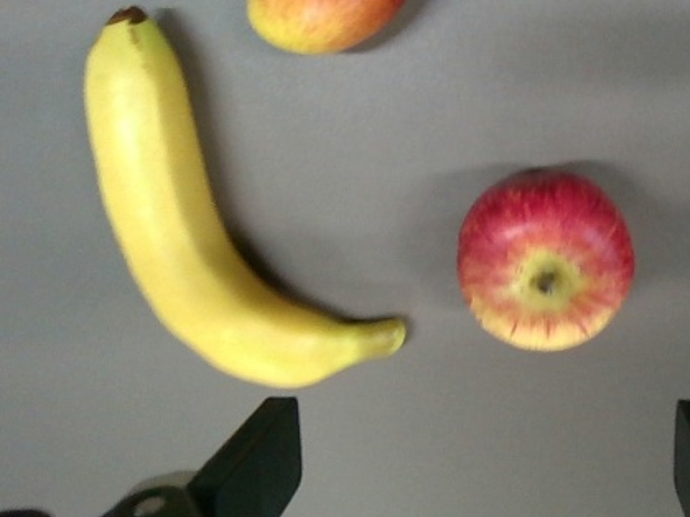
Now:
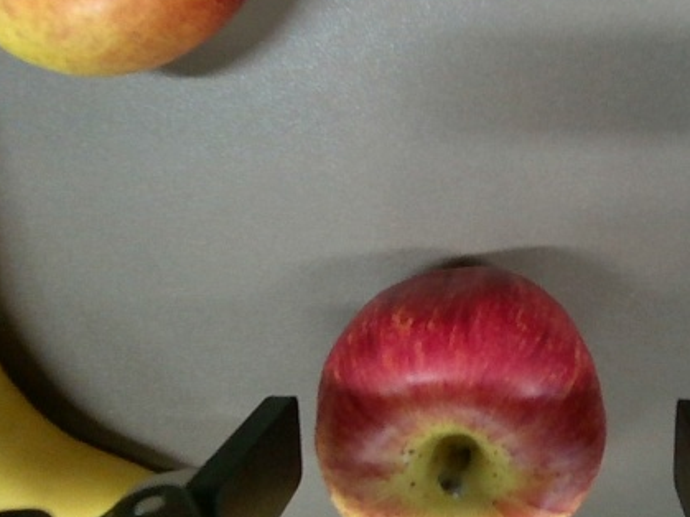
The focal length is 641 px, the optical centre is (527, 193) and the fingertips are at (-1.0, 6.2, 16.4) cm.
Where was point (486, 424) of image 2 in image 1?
[565, 251]
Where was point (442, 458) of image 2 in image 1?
[538, 274]
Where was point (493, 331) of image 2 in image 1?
[568, 198]
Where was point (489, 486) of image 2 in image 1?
[567, 290]
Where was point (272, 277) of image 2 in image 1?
[410, 185]
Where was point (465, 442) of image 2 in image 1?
[552, 264]
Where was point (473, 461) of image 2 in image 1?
[557, 276]
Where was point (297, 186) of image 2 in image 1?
[426, 124]
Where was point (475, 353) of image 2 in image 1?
[559, 209]
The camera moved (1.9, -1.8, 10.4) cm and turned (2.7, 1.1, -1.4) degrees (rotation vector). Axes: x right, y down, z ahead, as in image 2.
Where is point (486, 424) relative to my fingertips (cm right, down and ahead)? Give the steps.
Match in image 1: (565, 251)
Lens distortion: small
Without the rotation = (565, 251) rotated by (-2.7, -1.1, 1.4) degrees = (551, 282)
Parallax in y = 282 - 424 = -142 px
Pixels from centre = 282 - 193 = 89 px
Depth = (focal length * move down - pixels from centre * move ahead) / parallax = (641 * (-1.8) - 89 * 10.4) / (-142) = (-1153.8 - 925.6) / (-142) = -2079.4 / (-142) = 14.6 cm
Right of the camera = (x - centre x) * depth / focal length = (486 - 527) * 14.6 / 641 = -0.9 cm
Down from the camera = (y - centre y) * depth / focal length = (424 - 193) * 14.6 / 641 = 5.3 cm
Offset = (right, down, depth) - fingertips = (-0.9, 5.3, 14.6) - (-1.0, 6.2, 16.4) = (0.1, -0.9, -1.8) cm
Is that point where the fingertips would close? maybe
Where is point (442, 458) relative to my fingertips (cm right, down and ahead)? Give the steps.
Match in image 1: (538, 274)
Lens distortion: small
Without the rotation = (538, 274) rotated by (-2.7, -1.1, 1.4) degrees = (523, 305)
Parallax in y = 305 - 458 = -153 px
Pixels from centre = 305 - 193 = 112 px
Depth = (focal length * move down - pixels from centre * move ahead) / parallax = (641 * (-1.8) - 112 * 10.4) / (-153) = (-1153.8 - 1164.8) / (-153) = -2318.6 / (-153) = 15.2 cm
Right of the camera = (x - centre x) * depth / focal length = (442 - 527) * 15.2 / 641 = -2.0 cm
Down from the camera = (y - centre y) * depth / focal length = (458 - 193) * 15.2 / 641 = 6.3 cm
Offset = (right, down, depth) - fingertips = (-2.0, 6.3, 15.2) - (-1.0, 6.2, 16.4) = (-1.0, 0.1, -1.2) cm
Is that point where the fingertips would close? yes
